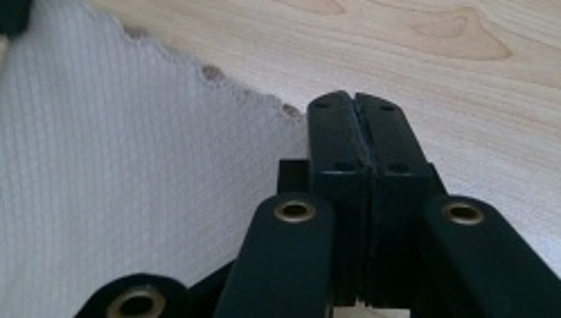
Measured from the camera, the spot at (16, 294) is 15.9 cm away.
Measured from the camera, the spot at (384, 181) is 7.7 cm away.
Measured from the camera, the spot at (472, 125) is 16.6 cm away.
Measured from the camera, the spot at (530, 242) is 14.6 cm away.
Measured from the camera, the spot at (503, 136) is 16.2 cm away.
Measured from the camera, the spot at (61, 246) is 16.3 cm away.
